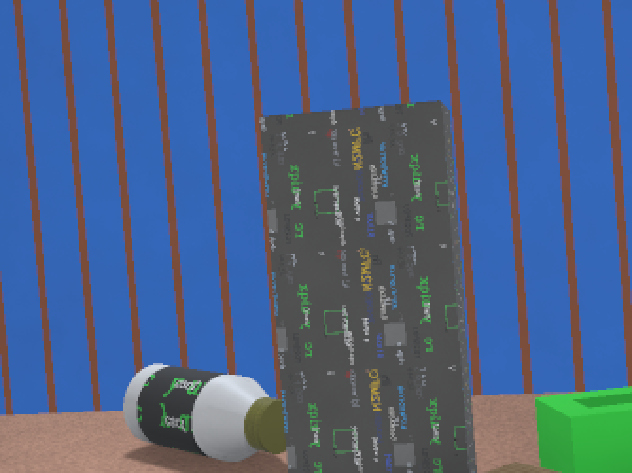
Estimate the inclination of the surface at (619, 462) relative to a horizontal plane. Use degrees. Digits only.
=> 90
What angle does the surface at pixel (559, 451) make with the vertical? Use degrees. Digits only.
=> 0
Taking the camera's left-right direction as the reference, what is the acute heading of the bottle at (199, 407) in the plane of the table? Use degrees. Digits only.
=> 45
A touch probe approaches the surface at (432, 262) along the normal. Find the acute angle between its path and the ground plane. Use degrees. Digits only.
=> 0
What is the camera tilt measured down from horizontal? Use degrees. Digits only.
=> 4
